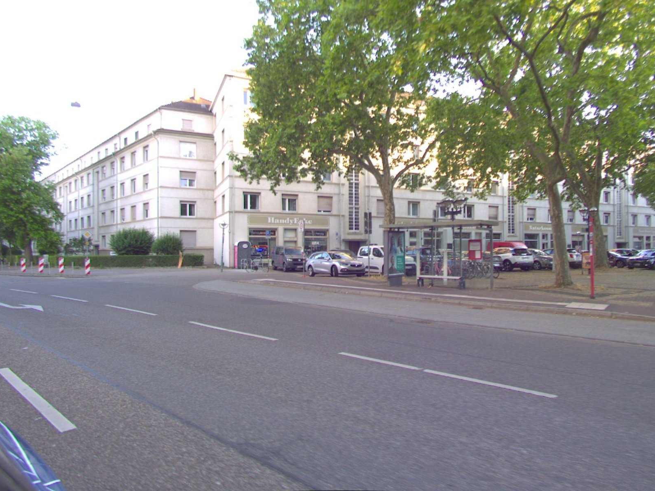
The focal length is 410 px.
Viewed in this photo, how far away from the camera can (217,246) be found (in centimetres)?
4120

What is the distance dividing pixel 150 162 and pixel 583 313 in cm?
4310

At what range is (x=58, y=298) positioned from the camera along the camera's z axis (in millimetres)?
14475

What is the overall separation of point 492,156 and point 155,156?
3341 centimetres

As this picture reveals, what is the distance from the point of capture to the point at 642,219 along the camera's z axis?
59882mm

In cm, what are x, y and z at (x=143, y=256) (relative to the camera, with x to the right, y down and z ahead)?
(-1706, 104, 3862)

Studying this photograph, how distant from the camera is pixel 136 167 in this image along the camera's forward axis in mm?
46433

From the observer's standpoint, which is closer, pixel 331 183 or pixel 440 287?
pixel 440 287

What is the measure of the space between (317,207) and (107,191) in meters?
31.6

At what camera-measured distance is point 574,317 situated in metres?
9.81

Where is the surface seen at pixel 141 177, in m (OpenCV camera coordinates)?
(-20.43, -7.23, 45.59)

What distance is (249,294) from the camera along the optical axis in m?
15.6

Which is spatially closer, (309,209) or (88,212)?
(309,209)

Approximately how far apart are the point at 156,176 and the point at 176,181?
206cm

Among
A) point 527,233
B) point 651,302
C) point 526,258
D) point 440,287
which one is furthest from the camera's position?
point 527,233

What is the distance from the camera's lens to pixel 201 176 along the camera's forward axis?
143 ft

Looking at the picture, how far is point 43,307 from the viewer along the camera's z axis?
11.8 metres

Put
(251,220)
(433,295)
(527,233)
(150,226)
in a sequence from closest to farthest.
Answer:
1. (433,295)
2. (251,220)
3. (150,226)
4. (527,233)

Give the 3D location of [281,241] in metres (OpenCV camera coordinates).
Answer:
(-4.14, -0.37, 37.43)

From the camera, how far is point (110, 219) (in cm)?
5329

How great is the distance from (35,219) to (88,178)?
1605 centimetres

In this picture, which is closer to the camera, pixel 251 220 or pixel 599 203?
pixel 599 203

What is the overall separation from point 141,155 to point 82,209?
24.9 metres
